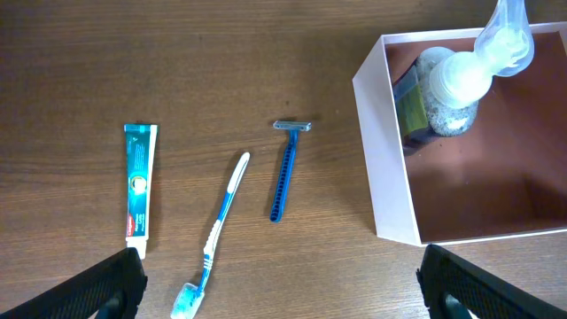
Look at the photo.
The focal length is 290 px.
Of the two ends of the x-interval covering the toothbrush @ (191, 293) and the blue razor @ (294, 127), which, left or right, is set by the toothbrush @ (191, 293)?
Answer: left
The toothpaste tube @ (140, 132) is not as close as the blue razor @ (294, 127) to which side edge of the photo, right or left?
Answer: right
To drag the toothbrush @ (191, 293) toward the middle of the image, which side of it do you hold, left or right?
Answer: right
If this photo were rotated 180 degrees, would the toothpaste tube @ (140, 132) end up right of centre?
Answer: yes
